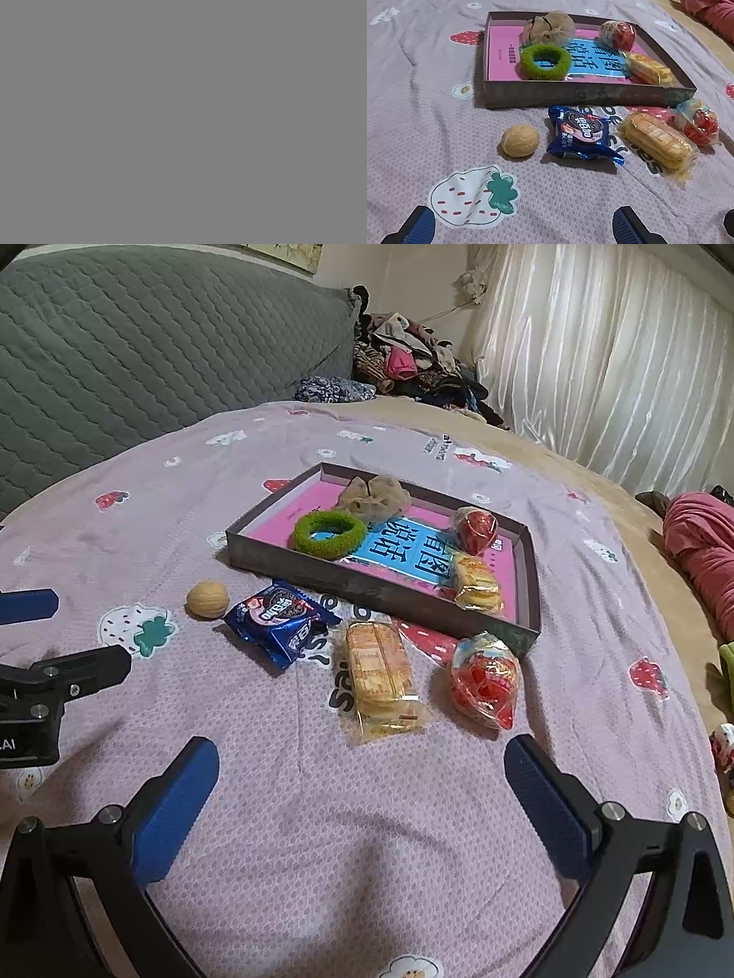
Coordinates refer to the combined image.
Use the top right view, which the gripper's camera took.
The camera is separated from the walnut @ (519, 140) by 217 mm.
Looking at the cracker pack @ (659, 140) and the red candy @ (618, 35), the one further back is the red candy.
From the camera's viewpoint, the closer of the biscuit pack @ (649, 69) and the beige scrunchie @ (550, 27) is the biscuit pack.
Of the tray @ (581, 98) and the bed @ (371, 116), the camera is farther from the tray.
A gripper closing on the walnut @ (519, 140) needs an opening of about 36 mm.
